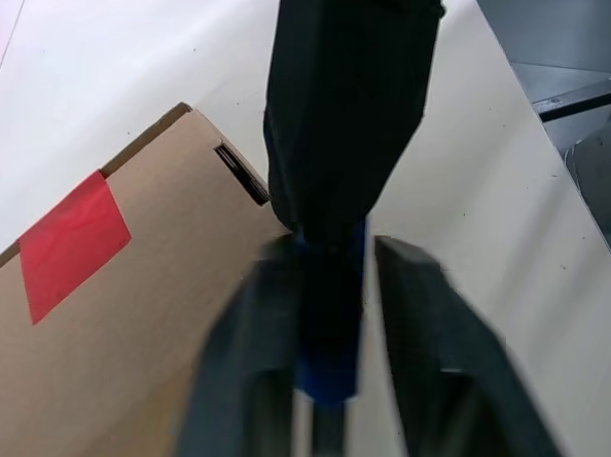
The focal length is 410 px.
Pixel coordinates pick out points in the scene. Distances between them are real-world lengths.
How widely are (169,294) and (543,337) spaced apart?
132 millimetres

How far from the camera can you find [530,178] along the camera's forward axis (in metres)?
0.176

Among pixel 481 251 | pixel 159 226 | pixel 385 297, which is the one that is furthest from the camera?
pixel 481 251

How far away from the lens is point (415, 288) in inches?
2.90

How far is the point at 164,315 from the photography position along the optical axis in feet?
0.325

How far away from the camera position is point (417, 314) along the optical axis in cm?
7.0

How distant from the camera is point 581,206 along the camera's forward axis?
0.163m

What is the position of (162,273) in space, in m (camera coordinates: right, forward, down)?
(-0.037, 0.104, 0.012)

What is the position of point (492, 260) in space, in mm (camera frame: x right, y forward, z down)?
(77, 166, 13)

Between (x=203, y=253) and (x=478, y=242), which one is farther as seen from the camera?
(x=478, y=242)

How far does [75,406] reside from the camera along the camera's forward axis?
97mm

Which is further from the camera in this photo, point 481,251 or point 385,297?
point 481,251

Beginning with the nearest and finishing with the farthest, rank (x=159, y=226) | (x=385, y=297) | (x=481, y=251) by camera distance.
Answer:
(x=385, y=297) → (x=159, y=226) → (x=481, y=251)

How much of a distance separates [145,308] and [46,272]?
3.7 cm

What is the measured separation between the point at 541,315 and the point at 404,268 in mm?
104

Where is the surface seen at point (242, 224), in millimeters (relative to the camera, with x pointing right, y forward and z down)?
(-16, 103, -1)

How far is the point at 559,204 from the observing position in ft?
0.546

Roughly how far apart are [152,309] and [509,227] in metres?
0.143

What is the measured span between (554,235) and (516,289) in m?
0.028

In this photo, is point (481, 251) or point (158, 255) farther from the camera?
point (481, 251)

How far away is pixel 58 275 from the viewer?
4.45 inches

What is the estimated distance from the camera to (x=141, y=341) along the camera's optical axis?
98 mm
